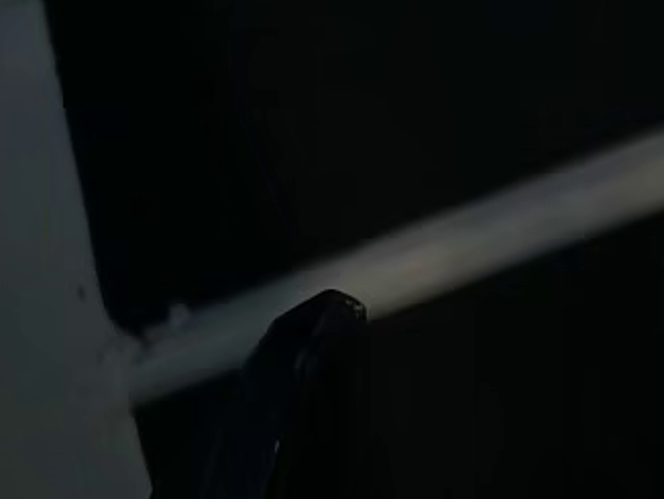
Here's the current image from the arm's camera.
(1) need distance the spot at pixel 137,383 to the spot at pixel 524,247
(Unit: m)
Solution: 0.321
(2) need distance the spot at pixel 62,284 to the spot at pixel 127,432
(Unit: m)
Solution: 0.132
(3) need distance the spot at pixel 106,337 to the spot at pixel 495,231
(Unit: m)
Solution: 0.318
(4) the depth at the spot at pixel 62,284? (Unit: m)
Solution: 0.704
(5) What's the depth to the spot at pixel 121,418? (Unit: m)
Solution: 0.671
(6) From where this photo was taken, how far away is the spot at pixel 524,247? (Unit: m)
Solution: 0.658
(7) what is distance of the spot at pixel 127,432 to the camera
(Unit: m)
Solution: 0.669
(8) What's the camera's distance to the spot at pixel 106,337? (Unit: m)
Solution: 0.685
